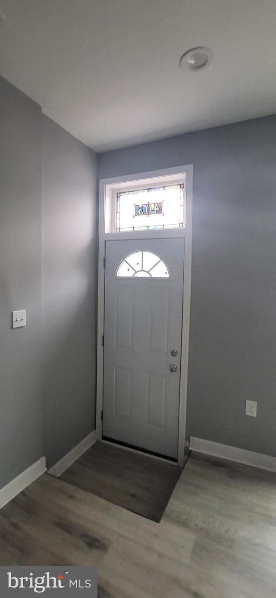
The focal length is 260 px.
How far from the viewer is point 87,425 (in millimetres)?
2510

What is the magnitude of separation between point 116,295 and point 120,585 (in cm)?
184

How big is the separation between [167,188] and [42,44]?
126cm

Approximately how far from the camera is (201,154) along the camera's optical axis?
2.06m

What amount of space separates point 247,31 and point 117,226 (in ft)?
5.20

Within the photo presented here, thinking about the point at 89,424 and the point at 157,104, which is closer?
the point at 157,104

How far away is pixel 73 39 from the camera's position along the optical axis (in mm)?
1278

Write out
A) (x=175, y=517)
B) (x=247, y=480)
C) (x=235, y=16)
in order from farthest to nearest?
(x=247, y=480)
(x=175, y=517)
(x=235, y=16)

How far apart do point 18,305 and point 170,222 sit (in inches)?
54.4

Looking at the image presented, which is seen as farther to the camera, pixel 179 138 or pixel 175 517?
pixel 179 138

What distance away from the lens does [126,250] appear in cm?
239

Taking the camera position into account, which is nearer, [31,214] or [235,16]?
[235,16]

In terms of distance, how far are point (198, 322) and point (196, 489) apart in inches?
44.9

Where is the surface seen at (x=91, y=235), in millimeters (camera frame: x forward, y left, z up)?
(2426, 431, 588)

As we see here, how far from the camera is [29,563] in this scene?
1242 millimetres

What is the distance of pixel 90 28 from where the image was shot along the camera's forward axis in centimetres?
122

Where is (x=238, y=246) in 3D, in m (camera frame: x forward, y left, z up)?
(1.98, -0.76, 0.40)

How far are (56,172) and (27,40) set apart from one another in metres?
0.76

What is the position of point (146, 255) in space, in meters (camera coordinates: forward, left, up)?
(2.32, -0.07, 0.38)

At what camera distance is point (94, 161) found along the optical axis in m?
2.44

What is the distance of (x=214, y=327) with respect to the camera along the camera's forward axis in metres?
2.09

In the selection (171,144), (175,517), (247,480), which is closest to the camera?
(175,517)

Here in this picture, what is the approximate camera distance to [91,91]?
5.38ft
